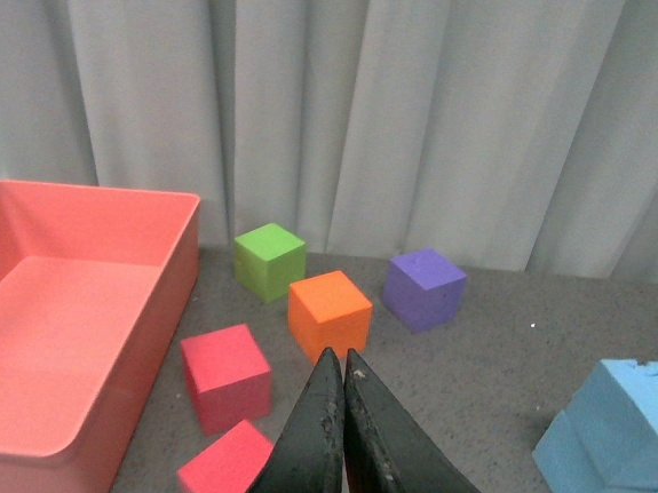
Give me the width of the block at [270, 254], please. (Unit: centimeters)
About 8.3cm.
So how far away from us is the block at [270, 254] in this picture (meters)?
About 0.508m.
